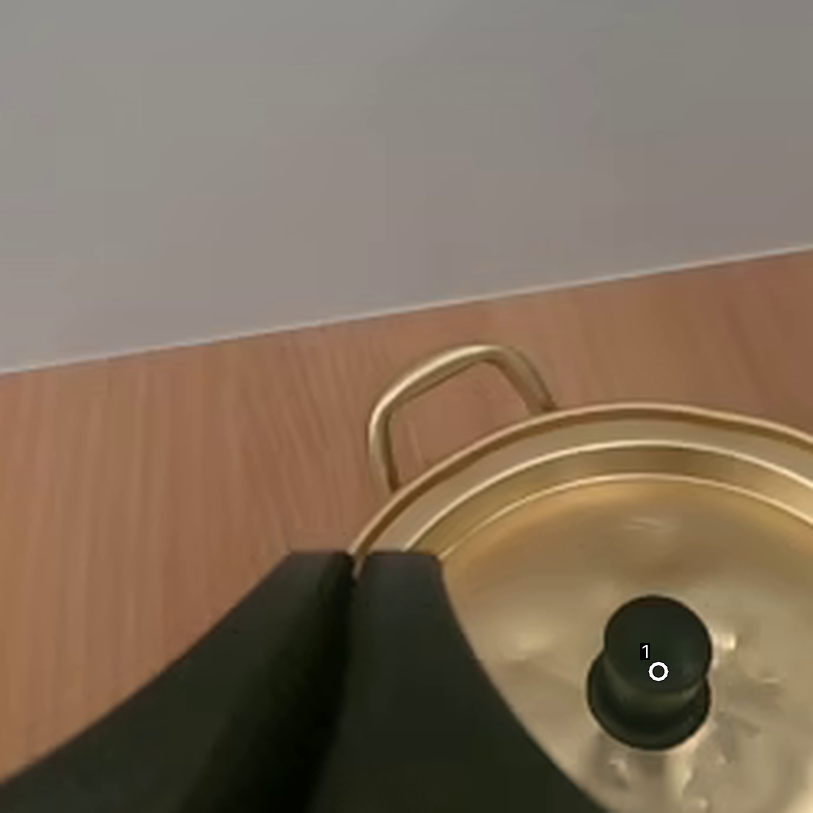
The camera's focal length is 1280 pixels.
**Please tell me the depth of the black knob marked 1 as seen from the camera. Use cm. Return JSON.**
{"value_cm": 27.0}

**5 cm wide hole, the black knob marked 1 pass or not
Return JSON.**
{"value": true}

